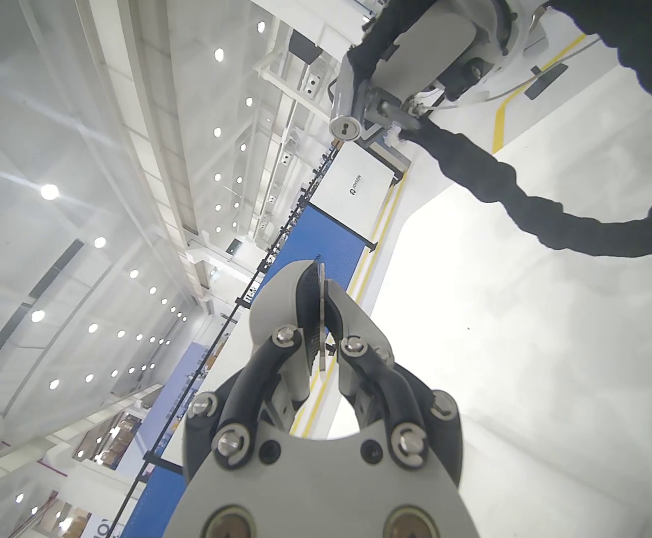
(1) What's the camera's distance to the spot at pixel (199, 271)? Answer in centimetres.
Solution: 701.2 centimetres
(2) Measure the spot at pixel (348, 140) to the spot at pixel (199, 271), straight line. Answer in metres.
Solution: 7.768 metres
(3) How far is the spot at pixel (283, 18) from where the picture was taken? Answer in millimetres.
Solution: 3554 millimetres
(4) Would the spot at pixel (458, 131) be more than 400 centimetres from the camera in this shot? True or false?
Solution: False
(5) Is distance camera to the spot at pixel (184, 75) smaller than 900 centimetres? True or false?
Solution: True
